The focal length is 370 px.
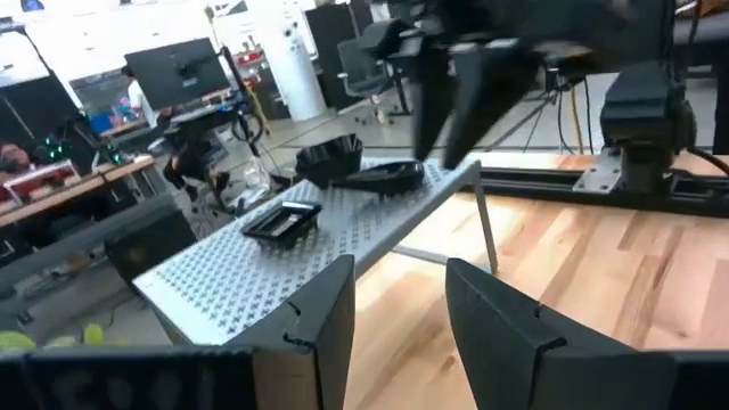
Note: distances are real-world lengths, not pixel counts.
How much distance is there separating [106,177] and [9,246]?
62.3cm

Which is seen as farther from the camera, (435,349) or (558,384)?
(435,349)

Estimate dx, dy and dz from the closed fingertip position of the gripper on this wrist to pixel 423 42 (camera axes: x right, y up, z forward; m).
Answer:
(0.026, 0.127, 0.129)

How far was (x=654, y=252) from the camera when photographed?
477 mm

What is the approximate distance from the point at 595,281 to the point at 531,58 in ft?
1.113

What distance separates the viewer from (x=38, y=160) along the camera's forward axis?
2361 millimetres

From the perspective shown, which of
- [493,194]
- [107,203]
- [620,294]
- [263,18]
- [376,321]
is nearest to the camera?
[620,294]

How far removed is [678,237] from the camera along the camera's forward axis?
0.486 m

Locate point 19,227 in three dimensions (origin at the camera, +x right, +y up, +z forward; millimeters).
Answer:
(-2034, -111, 2134)

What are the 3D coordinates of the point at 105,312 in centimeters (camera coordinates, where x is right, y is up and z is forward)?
(-166.9, -66.3, 232.0)

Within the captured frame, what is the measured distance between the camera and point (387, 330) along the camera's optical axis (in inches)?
19.33

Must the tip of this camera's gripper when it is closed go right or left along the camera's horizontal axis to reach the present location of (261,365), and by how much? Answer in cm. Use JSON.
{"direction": "left", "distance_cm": 2.1}

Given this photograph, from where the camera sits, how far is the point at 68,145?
96.60 inches

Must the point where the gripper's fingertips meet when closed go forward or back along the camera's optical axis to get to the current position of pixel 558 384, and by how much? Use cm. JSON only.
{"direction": "back", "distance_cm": 5.4}

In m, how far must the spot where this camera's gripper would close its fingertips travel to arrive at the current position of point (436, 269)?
0.488

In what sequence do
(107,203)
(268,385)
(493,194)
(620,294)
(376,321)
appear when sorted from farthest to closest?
(107,203), (493,194), (376,321), (620,294), (268,385)

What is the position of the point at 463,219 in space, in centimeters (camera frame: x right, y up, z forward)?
(17.4, -2.0, 67.5)

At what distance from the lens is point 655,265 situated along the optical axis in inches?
17.95

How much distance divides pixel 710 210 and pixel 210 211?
122.69 inches

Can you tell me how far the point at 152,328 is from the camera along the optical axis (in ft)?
6.710

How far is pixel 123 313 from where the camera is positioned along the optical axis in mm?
2258

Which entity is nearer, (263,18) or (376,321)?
(376,321)

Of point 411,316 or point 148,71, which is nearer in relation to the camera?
point 411,316

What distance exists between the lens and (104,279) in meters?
2.495

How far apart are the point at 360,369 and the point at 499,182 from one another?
448 millimetres

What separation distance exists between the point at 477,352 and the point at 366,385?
38.0cm

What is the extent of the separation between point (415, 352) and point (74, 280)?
9.291 ft
